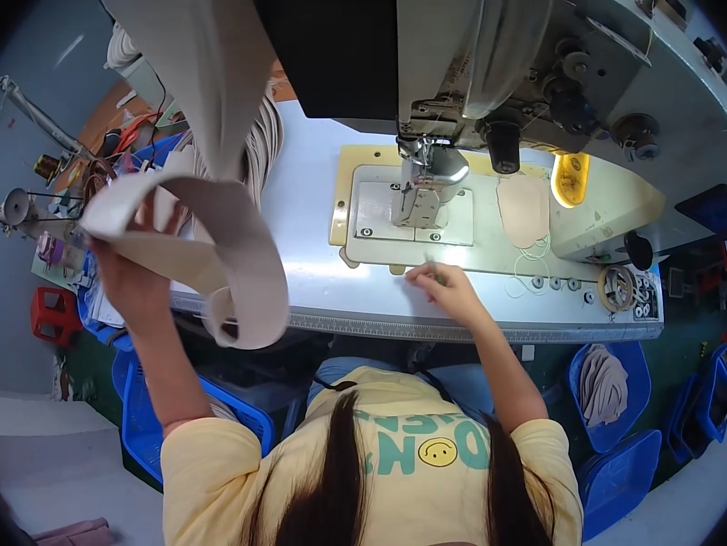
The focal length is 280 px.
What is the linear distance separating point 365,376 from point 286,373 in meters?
0.810

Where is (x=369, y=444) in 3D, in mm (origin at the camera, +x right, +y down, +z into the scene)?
(6, 159, 225)

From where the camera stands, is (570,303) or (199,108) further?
(199,108)

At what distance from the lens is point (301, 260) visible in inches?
18.50

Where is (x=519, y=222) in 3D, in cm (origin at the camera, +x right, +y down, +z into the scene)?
(27.3, -8.9, 42.9)

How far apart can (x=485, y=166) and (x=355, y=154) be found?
0.243 metres

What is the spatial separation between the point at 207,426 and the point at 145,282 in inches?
6.41

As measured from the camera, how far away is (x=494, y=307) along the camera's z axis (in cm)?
41.6

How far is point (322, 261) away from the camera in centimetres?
46.4

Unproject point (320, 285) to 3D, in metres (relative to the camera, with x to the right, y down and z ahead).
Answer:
(-0.071, 0.021, 0.456)

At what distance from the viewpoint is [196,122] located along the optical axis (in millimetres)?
614

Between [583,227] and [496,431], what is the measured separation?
0.307 m

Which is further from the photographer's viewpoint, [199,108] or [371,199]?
[199,108]

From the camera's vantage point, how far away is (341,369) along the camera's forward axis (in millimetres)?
538

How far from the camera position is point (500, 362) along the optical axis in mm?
339

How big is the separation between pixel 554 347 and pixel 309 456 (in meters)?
1.168

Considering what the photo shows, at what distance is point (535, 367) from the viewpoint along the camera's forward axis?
996 mm

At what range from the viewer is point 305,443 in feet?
0.731

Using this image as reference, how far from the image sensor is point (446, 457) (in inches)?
8.40

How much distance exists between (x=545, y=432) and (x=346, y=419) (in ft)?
0.852
